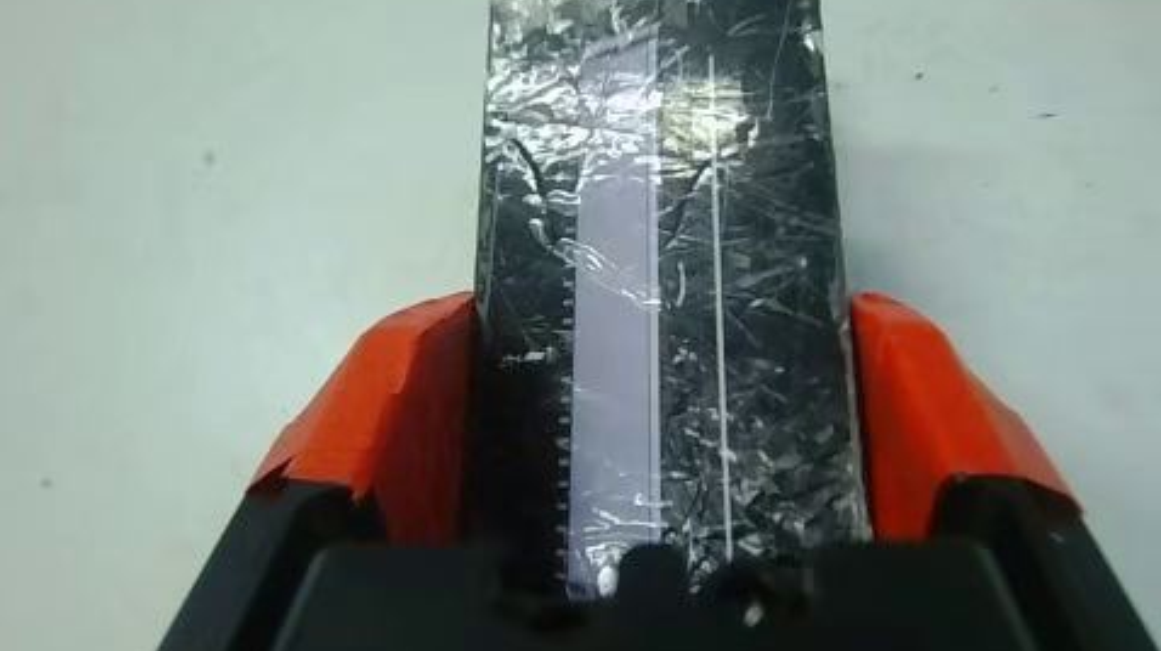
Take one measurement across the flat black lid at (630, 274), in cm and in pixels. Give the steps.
Actual size ≈ 6.0 cm
Edge pixels: (475, 289), (840, 254)
Apparent size = √((840 - 475)² + (289 - 254)²) = 367 px
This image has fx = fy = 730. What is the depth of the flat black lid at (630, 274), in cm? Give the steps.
Depth = focal length · actual size / apparent size = 730 · 6.0 / 367 = 11.9 cm
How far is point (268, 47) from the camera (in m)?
0.21
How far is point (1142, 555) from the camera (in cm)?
12.0
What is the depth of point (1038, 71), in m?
0.18
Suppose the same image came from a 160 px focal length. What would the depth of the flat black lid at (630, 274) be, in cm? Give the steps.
Depth = focal length · actual size / apparent size = 160 · 6.0 / 367 = 2.6 cm
